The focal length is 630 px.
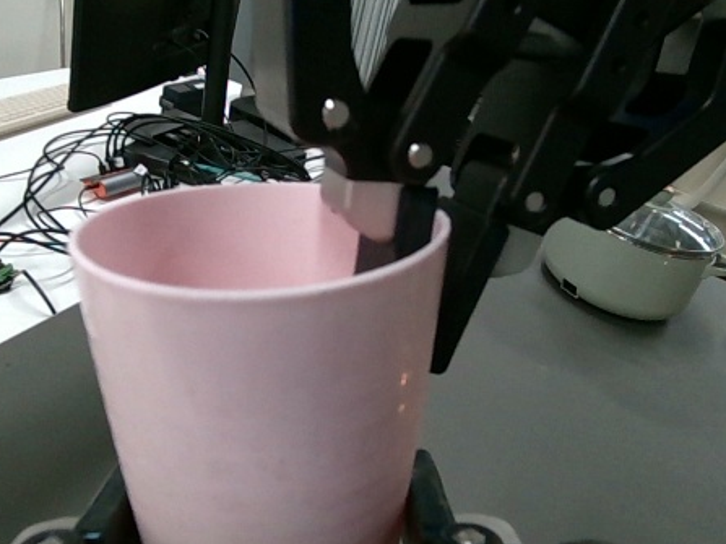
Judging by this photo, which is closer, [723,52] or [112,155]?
[723,52]

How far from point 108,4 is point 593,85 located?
853 mm

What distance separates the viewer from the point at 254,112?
4.188ft

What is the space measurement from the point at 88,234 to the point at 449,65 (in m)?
0.076

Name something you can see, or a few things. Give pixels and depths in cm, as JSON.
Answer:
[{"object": "cup", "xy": [265, 410], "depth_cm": 9.1}]

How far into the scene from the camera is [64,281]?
770 mm

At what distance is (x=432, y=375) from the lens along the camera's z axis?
30.95 inches

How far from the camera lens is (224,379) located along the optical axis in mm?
88

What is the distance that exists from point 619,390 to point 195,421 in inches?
33.81

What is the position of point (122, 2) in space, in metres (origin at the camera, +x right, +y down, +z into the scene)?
(-0.336, -0.377, 0.852)

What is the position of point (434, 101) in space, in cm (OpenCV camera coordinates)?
(1.4, -3.4, 12.7)

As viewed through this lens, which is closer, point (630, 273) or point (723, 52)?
point (723, 52)

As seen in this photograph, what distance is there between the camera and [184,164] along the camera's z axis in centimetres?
104.9

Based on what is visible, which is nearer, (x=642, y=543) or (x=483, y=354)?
(x=642, y=543)

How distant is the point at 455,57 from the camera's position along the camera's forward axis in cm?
12.4

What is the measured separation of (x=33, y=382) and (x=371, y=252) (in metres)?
0.607

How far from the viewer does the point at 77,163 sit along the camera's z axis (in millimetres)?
1026

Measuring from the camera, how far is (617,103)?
0.478ft
